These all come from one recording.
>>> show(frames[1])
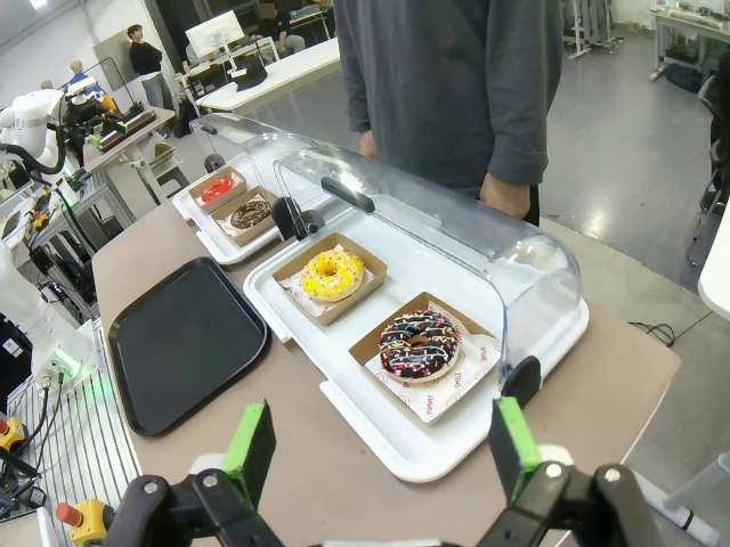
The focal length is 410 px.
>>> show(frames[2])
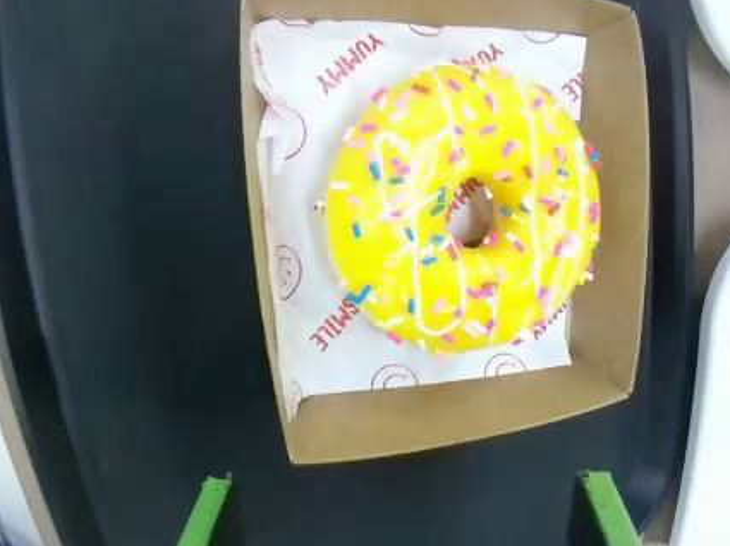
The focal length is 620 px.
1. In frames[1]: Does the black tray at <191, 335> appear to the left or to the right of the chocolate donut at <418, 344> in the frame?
Left
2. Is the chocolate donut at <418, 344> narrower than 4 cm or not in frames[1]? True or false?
False
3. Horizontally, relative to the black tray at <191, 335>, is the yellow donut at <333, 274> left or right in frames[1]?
Right
